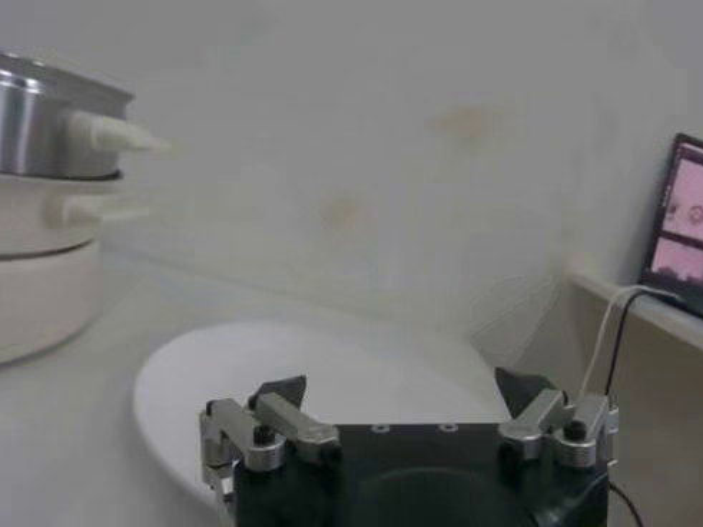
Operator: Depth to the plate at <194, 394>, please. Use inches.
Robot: Around 14.9in.
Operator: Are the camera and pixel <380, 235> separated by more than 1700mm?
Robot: No
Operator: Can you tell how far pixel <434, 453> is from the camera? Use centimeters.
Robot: The depth is 14.8cm.
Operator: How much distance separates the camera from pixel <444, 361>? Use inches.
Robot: Depth: 25.2in.
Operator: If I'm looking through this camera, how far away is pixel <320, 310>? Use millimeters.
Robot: Approximately 719mm.
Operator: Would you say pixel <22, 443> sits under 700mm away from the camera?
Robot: Yes
